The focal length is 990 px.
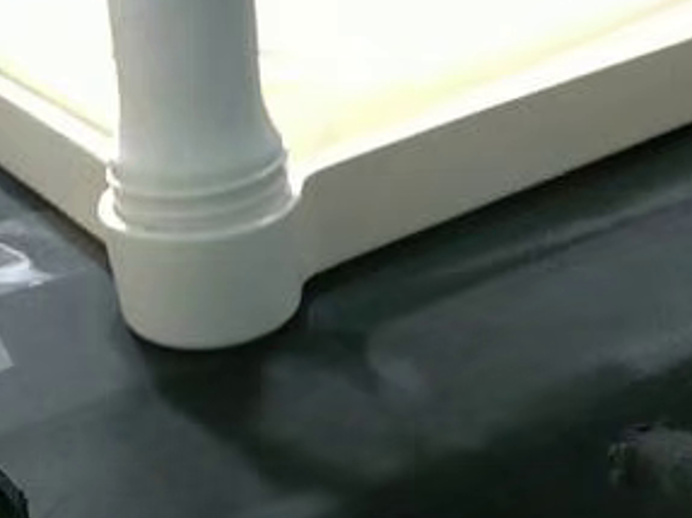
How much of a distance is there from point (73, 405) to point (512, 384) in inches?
3.95

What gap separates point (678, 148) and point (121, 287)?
200 millimetres

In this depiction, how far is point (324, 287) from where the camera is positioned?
0.266 metres

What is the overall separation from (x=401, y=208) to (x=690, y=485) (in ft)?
0.639

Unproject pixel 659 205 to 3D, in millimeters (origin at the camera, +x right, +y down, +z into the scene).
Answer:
(93, -15, 304)

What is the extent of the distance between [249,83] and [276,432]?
85mm

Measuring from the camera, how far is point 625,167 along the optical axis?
1.087 feet

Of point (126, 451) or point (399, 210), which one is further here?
point (399, 210)

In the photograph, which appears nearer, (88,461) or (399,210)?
(88,461)

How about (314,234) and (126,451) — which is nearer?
(126,451)

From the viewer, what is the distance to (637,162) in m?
0.335

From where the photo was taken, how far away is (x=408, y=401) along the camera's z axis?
21.7 centimetres

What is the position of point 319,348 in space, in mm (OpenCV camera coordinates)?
(-7, 22, 239)

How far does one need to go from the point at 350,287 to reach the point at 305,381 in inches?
1.82

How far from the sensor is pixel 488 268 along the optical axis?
273 mm

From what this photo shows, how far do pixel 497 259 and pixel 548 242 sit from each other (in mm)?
18

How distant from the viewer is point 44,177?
327 millimetres

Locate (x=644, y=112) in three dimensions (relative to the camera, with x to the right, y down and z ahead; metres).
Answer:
(0.096, -0.047, 0.334)

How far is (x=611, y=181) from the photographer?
0.322m

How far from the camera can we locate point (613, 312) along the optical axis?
0.249 m

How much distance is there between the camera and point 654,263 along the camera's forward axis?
0.893 ft
